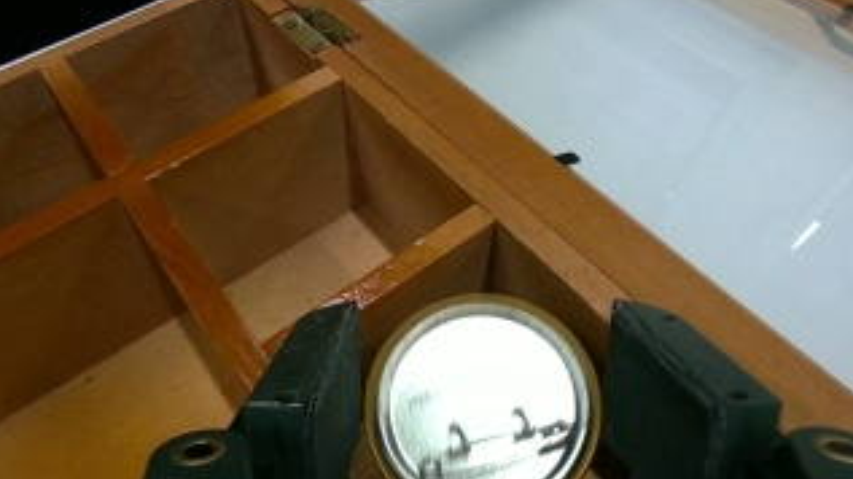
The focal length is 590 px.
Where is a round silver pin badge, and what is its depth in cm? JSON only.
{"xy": [485, 413], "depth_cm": 9.0}
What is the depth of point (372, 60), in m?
0.160
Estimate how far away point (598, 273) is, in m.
0.120
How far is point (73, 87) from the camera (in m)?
0.159
